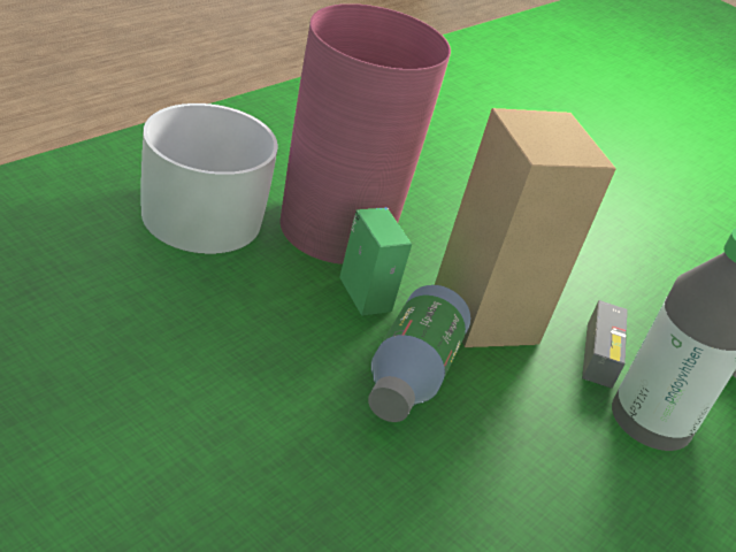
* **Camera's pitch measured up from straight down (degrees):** 53
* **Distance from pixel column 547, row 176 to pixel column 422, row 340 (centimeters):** 14.6
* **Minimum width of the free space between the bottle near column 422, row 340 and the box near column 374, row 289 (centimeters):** 1.6
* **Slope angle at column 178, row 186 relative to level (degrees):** 89
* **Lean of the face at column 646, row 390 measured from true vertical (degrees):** 0
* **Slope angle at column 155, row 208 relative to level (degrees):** 87
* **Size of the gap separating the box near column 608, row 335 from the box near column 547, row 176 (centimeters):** 3.8
